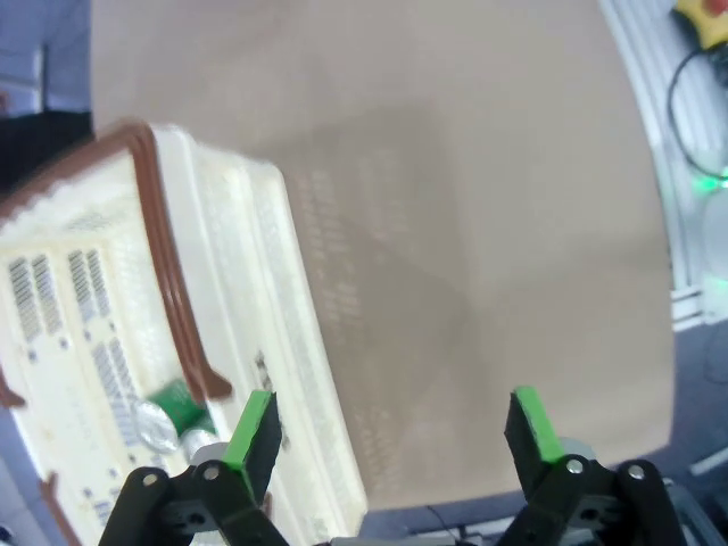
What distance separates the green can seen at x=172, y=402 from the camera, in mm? about 303 millimeters
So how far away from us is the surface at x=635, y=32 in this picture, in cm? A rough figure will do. about 41 centimeters
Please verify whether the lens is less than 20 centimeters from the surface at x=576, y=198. nope
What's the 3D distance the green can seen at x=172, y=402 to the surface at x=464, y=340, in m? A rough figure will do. about 0.27 meters
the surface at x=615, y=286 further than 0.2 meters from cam yep
